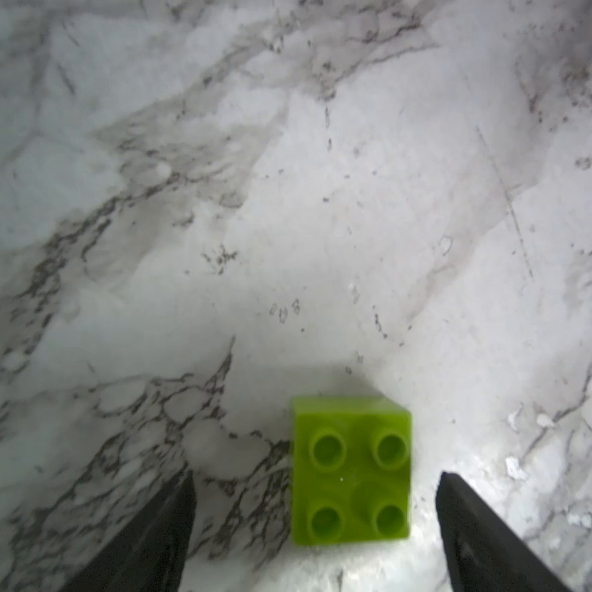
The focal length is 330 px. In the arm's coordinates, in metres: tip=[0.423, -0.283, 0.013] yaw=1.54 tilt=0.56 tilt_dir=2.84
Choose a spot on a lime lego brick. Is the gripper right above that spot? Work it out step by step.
Lime lego brick: at (351, 432)
Going straight down, the gripper lands at: (311, 488)
Error right in the picture ≈ 0.008 m
Error up in the picture ≈ 0.017 m
Picture right, in the arm's axes = (cos(yaw), sin(yaw)) = (cos(1.54), sin(1.54)) = (0.031, 1.000)
Picture up, in the arm's axes = (-sin(yaw), cos(yaw)) = (-1.000, 0.031)
Move = error right × picture right + error up × picture up = 0.008 × (0.031, 1.000) + 0.017 × (-1.000, 0.031) = (-0.017, 0.009) m
Target = tip + move = (0.423, -0.283) + (-0.017, 0.009) = (0.406, -0.274) m
Distance to move = √((-0.017)² + 0.009²) = 0.019 m
Lined up (within 0.02 m)? 0.019 < 0.02, so yes
